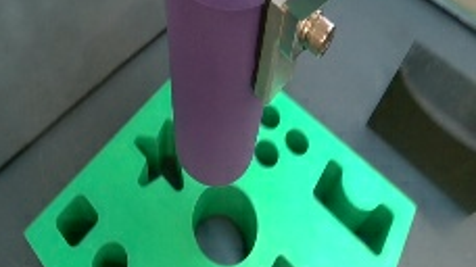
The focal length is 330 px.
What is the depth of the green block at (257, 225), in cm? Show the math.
True span ≈ 30.7 cm
Edges: (32, 225), (410, 225)
Span in the image = 410 − 32 = 378 px
Distance = focal length × true span ÷ span in the image = 330 × 30.7 ÷ 378 = 26.8 cm
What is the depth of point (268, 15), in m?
0.111
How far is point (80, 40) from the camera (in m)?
0.364
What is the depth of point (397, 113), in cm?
34.6
